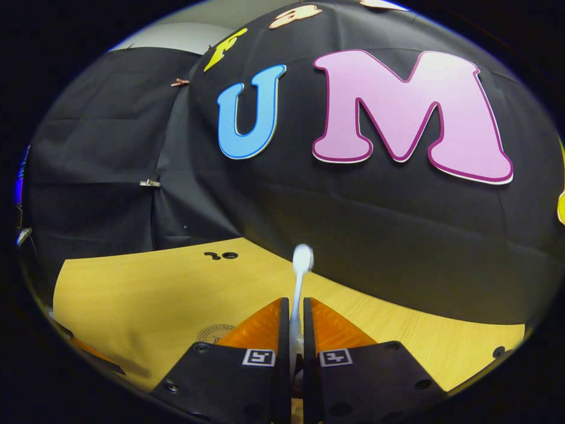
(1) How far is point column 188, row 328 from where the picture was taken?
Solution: Looks like 24.0 centimetres.
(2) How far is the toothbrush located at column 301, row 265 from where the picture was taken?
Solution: Looks like 15.1 centimetres.
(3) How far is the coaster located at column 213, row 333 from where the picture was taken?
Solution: Looks like 23.9 centimetres.
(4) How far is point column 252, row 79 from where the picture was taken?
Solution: Looks like 42.8 centimetres.
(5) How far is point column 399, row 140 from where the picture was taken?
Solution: Looks like 23.1 centimetres.
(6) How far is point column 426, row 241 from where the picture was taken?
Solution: Looks like 23.2 centimetres.
